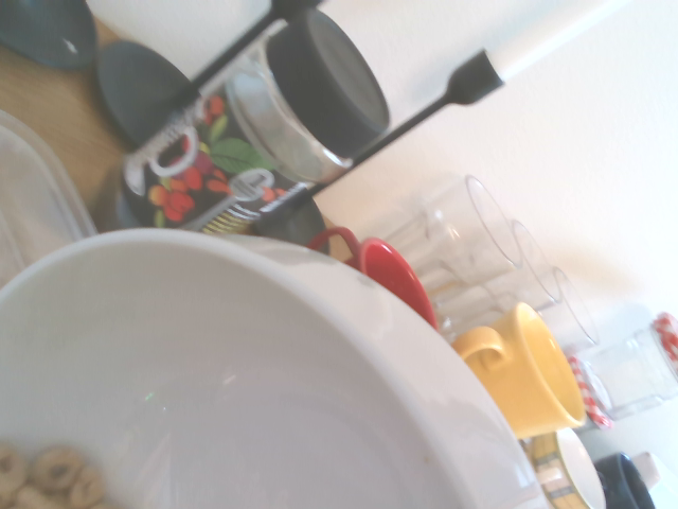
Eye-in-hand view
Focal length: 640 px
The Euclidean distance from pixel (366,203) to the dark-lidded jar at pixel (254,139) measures 27.8 cm.
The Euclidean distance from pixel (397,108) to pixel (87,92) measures 22.2 cm.
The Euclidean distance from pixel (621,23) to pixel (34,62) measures 38.5 cm.
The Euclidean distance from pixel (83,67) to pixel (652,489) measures 57.0 cm.
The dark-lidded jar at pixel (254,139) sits 28.5 cm from the camera.
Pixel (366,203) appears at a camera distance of 55.7 cm.
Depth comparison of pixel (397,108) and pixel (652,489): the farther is pixel (652,489).
